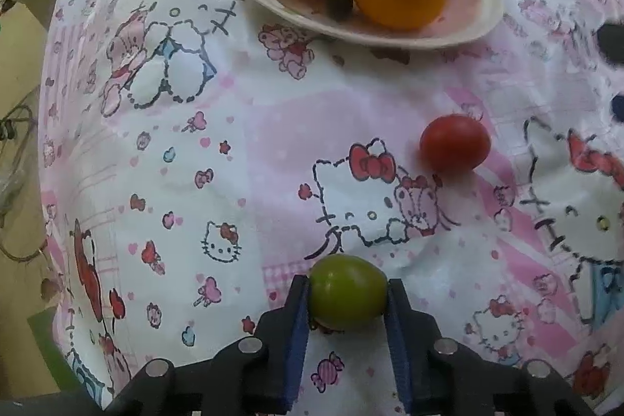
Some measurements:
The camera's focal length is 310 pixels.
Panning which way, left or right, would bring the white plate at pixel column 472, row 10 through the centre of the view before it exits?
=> Right
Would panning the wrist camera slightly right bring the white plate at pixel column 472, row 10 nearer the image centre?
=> Yes
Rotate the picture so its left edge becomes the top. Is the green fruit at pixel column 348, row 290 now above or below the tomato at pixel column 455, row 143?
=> Above
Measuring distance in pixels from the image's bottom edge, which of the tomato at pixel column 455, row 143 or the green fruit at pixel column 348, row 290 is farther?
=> The tomato
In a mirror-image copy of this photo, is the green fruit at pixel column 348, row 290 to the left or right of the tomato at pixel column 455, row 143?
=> Right
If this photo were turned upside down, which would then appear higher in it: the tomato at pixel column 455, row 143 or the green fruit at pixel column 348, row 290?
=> The green fruit
